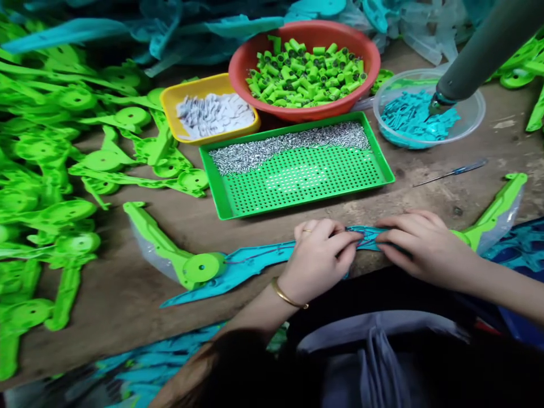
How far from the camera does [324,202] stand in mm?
270

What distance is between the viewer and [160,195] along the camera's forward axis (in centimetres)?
36.8

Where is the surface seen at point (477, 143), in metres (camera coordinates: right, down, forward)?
(0.310, -0.127, 0.197)

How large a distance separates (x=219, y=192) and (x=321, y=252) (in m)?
0.185

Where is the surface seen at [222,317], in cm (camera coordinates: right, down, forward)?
(-6.4, 21.5, 30.2)

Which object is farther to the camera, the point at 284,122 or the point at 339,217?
the point at 284,122

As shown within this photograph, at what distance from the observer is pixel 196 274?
0.290 metres

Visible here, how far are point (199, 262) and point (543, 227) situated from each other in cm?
111.9

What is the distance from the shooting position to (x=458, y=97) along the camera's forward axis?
11.8 centimetres

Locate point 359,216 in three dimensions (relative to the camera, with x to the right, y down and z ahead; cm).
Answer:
(12.6, 2.6, 24.6)

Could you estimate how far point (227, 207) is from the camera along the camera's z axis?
29.9 cm

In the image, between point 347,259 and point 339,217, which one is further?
point 339,217

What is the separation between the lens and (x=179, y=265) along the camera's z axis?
0.301 metres

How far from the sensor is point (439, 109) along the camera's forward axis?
14.4cm

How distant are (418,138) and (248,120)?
10.08 inches

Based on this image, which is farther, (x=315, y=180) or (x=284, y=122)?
(x=284, y=122)

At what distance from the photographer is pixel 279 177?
11.35 inches

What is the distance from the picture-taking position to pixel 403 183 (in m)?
0.231

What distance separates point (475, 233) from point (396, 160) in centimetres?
17.6

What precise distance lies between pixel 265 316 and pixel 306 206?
0.587ft

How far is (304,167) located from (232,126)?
13.6 cm
